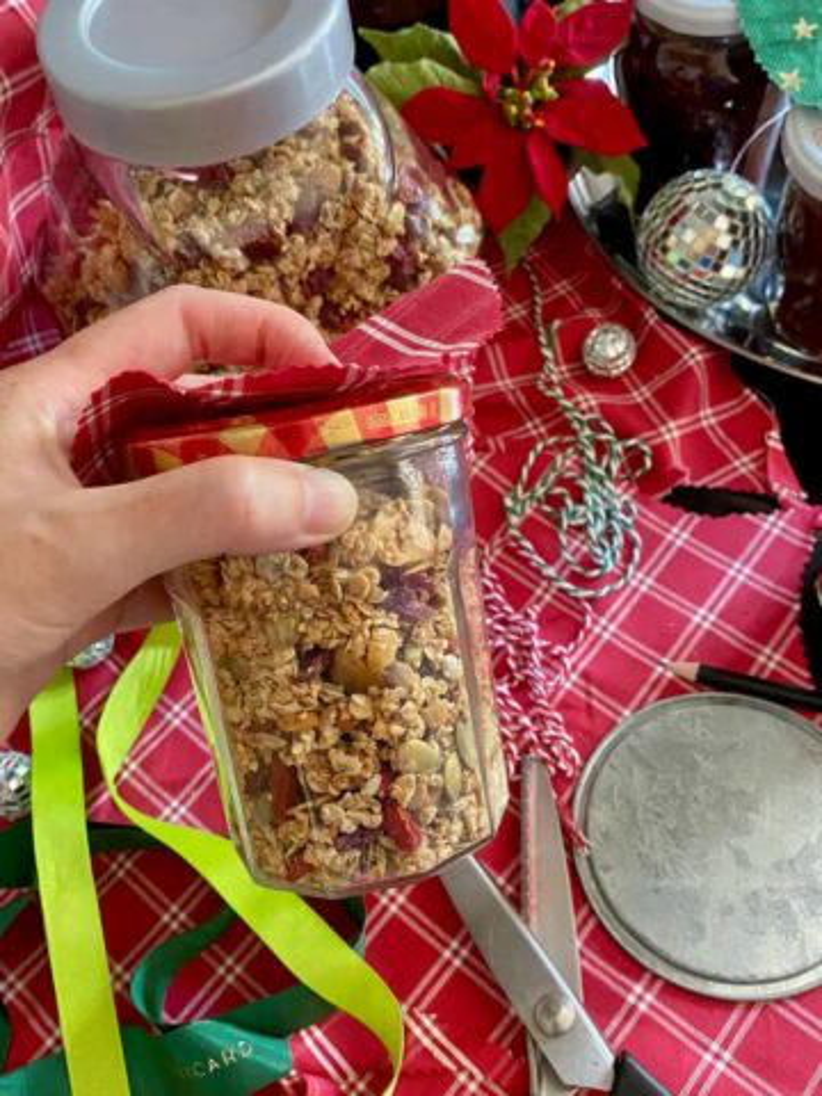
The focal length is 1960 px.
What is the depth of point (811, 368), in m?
0.63
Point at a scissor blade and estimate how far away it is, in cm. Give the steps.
Pixel: (546, 875)
Endpoints: (528, 759), (576, 996)
Apparent span = sqrt((576 - 528)**2 + (996 - 759)**2) = 242 px
Actual span ~ 6.6 cm
Distance = focal length * actual span / apparent span = 1960 * 6.6 / 242 = 53.5 cm
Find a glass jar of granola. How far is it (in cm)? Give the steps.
Pixel: (350, 649)
Endpoints: (336, 403), (359, 887)
Apparent span = sqrt((359 - 336)**2 + (887 - 403)**2) = 485 px
Actual span ~ 11.4 cm
Distance = focal length * actual span / apparent span = 1960 * 11.4 / 485 = 46.1 cm
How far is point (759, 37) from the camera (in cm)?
59.6
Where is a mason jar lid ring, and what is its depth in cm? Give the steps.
Pixel: (302, 428)
Endpoints: (129, 455), (466, 400)
Apparent span = sqrt((466 - 129)**2 + (455 - 400)**2) = 341 px
Actual span ~ 7.6 cm
Distance = focal length * actual span / apparent span = 1960 * 7.6 / 341 = 43.7 cm
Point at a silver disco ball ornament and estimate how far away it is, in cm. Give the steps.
Pixel: (704, 238)
Endpoints: (661, 297), (747, 181)
Apparent span = sqrt((747 - 661)**2 + (297 - 181)**2) = 144 px
Actual span ~ 4.5 cm
Distance = focal length * actual span / apparent span = 1960 * 4.5 / 144 = 61.2 cm
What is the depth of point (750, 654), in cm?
57.8
